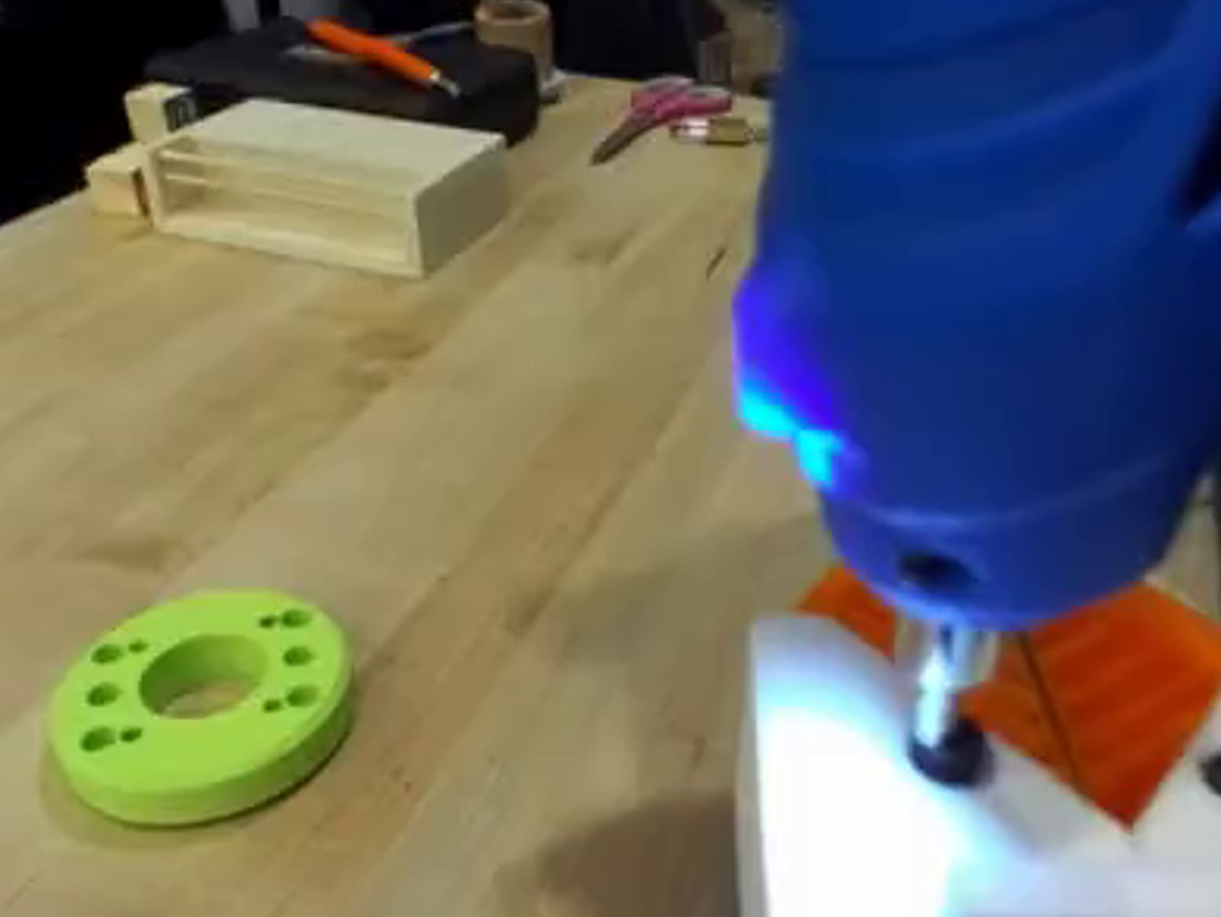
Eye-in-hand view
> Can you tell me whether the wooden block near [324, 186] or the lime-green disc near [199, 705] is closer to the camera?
The lime-green disc.
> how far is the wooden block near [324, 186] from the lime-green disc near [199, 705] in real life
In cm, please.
Approximately 37.1 cm.
